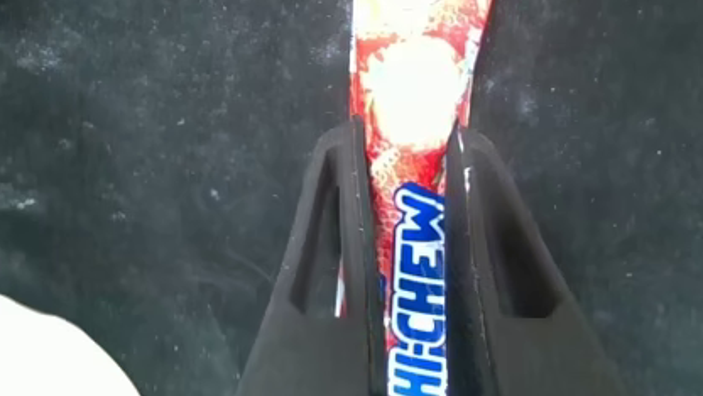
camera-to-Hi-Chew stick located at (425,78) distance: 11 centimeters
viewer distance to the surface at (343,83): 12 centimeters
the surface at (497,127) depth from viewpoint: 12 centimeters
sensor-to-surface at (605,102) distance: 12 centimeters
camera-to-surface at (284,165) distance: 12 centimeters
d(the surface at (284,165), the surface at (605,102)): 7 centimeters
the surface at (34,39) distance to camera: 11 centimeters
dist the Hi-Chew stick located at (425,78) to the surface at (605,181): 5 centimeters
